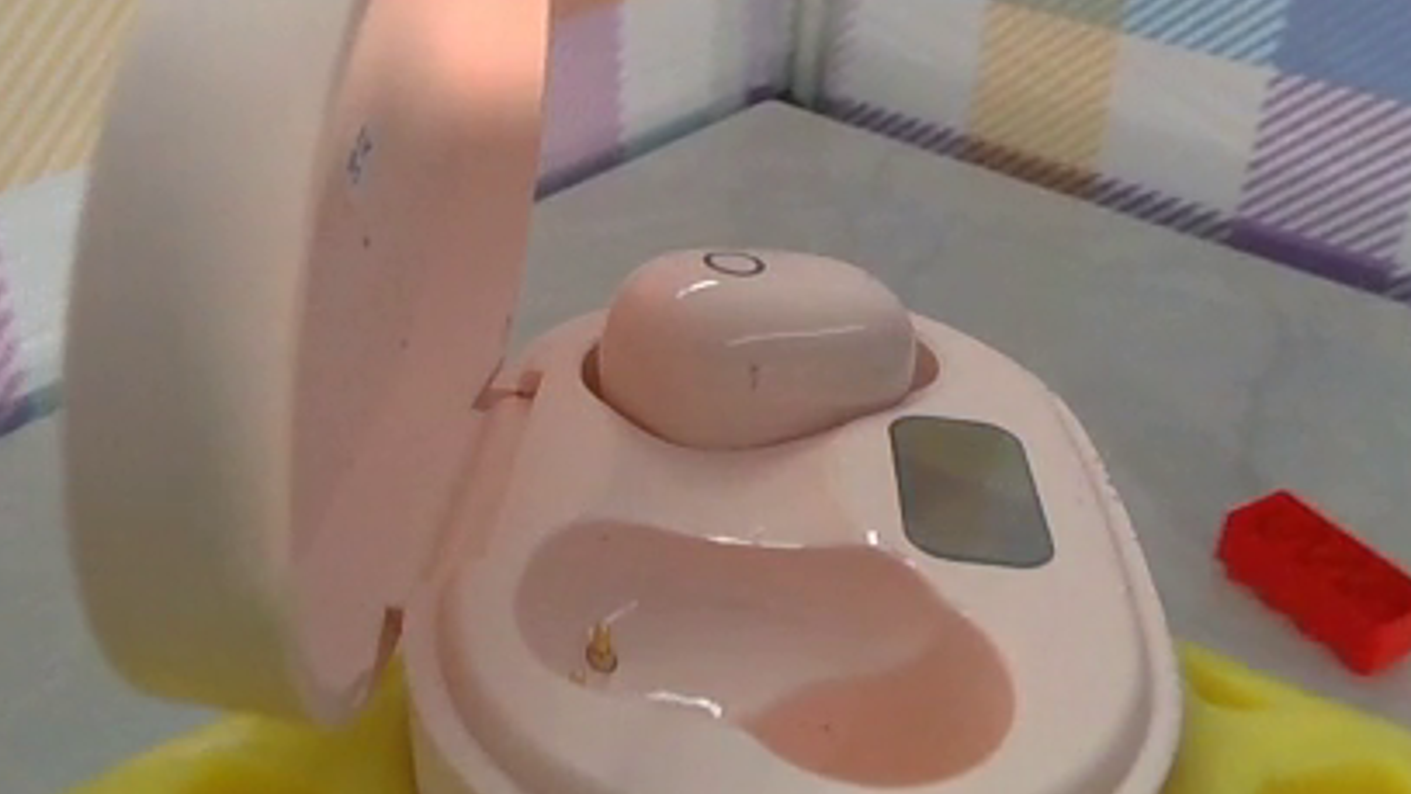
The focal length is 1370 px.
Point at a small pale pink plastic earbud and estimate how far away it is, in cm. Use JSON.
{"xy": [729, 351], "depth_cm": 8.3}
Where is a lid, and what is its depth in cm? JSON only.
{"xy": [268, 26], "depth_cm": 5.0}
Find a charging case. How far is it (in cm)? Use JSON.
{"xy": [878, 754], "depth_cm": 6.5}
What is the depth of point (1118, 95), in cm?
80.9
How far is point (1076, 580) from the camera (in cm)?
7.1
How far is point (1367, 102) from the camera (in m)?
0.73
